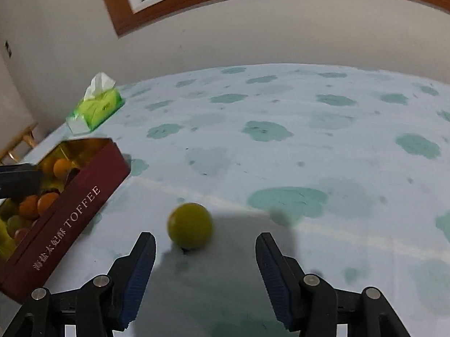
From the camera's viewpoint, the farther of the tablecloth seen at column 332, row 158 and the yellow-green fruit is the tablecloth.
In reality, the yellow-green fruit is 3.4cm wide.
The Euclidean distance from the tablecloth to the yellow-green fruit seen at column 190, row 225 measures 16.0cm.
